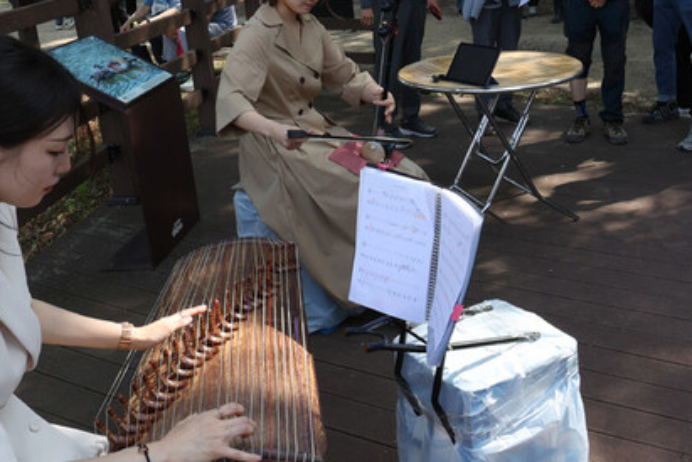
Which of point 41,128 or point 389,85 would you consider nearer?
point 41,128

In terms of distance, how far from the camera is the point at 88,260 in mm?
4698

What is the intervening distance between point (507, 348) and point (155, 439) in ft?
2.98

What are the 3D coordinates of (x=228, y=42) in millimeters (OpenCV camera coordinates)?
(-972, -1629, 7814)

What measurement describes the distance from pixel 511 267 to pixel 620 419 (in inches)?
51.8

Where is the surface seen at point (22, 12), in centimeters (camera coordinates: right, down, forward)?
(-154, -108, 463)

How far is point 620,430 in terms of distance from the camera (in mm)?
2803

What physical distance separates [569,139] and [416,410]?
12.4 ft

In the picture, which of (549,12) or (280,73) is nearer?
(280,73)

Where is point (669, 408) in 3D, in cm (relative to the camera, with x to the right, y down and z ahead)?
(111, 62, 287)

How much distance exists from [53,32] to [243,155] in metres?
11.5

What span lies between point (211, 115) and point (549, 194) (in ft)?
9.84

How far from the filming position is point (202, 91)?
689 centimetres

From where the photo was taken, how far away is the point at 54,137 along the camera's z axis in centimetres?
168

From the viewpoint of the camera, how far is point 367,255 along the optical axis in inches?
81.4

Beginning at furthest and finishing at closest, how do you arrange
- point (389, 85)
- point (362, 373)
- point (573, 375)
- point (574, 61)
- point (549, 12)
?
point (549, 12), point (389, 85), point (574, 61), point (362, 373), point (573, 375)

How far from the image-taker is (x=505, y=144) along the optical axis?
4.62 m

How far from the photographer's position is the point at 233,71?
360 centimetres

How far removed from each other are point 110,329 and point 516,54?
3.18 m

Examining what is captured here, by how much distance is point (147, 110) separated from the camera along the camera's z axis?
445cm

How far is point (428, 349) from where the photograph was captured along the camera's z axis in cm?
199

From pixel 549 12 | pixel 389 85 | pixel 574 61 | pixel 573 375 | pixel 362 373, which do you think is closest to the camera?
pixel 573 375
